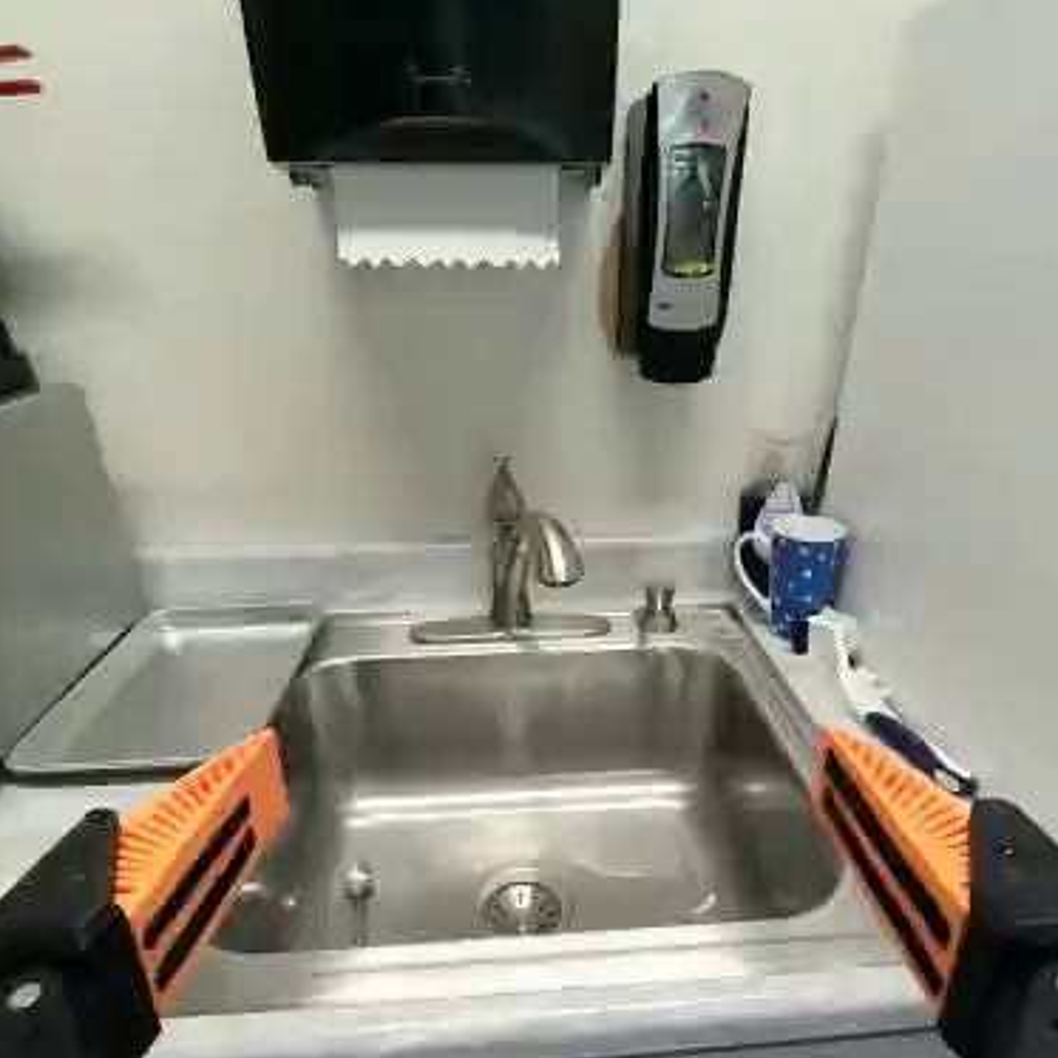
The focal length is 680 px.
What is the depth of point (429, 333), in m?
0.830
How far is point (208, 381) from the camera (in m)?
0.836
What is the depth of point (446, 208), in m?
0.605
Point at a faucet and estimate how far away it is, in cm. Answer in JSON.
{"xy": [531, 543], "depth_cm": 67.6}
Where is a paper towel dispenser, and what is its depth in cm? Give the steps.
Pixel: (432, 24)
Opposite edges: (248, 31), (614, 31)
Apparent span = 614 - 248 = 366 px
True span ≈ 28.5 cm
Depth = focal length × true span / apparent span = 680 × 28.5 / 366 = 53.0 cm
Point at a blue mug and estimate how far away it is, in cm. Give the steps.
Pixel: (804, 543)
Opposite edges: (768, 522), (827, 602)
Apparent span = √((827 - 768)² + (602 - 522)²) = 99 px
True span ≈ 12.1 cm
Depth = focal length × true span / apparent span = 680 × 12.1 / 99 = 83.1 cm
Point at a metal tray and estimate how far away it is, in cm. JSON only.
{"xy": [191, 679], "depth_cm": 79.9}
